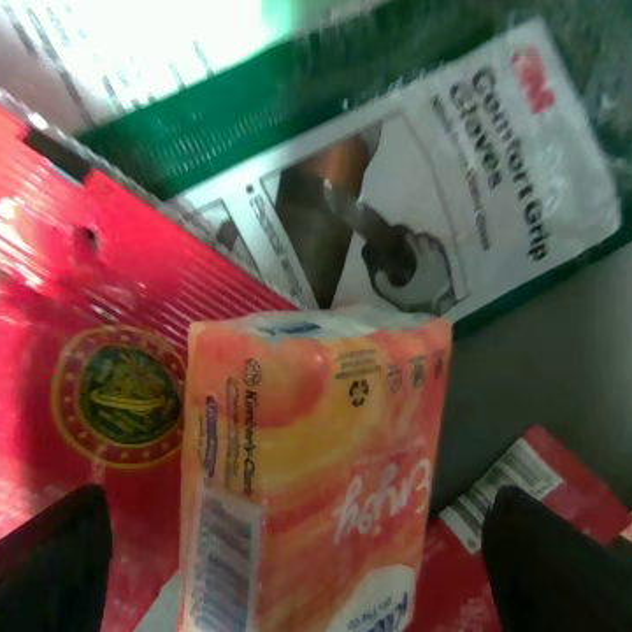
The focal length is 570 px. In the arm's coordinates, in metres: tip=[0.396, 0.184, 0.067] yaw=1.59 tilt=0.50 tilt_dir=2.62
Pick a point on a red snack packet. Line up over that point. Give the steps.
Red snack packet: pixel (538, 466)
Going straight down, the gripper lands at: (288, 518)
Gap right in the picture ≈ 0.080 m
Gap up in the picture ≈ -0.008 m (measured in the arm's xy plane; from this camera angle, the point appears above the landing spot)
Picture right, in the arm's axes = (cos(yaw), sin(yaw)) = (cos(1.59), sin(1.59)) = (-0.019, 1.000)
Picture up, in the arm's axes = (-sin(yaw), cos(yaw)) = (-1.000, -0.019)
Move = gap right × picture right + gap up × picture up = 0.080 × (-0.019, 1.000) + (-0.008) × (-1.000, -0.019) = (0.006, 0.080) m
New position = tip + move = (0.396, 0.184) + (0.006, 0.080) = (0.402, 0.264) m
Distance to move = √(0.006² + 0.080²) = 0.080 m
Already lined up (within 0.02 m)? 0.080 ≥ 0.02, so no
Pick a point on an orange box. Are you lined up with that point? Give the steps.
Orange box: pixel (315, 394)
Going straight down, the gripper lands at: (288, 518)
Gap right in the picture ≈ 0.000 m
Gap up in the picture ≈ 0.024 m
Picture right, in the arm's axes = (cos(yaw), sin(yaw)) = (cos(1.59), sin(1.59)) = (-0.019, 1.000)
Picture up, in the arm's axes = (-sin(yaw), cos(yaw)) = (-1.000, -0.019)
Move = gap right × picture right + gap up × picture up = 0.000 × (-0.019, 1.000) + 0.024 × (-1.000, -0.019) = (-0.024, 0.000) m
New position = tip + move = (0.396, 0.184) + (-0.024, 0.000) = (0.372, 0.184) m
Distance to move = √((-0.024)² + 0.000²) = 0.024 m
Lined up (within 0.02 m)? 0.024 ≥ 0.02, so no
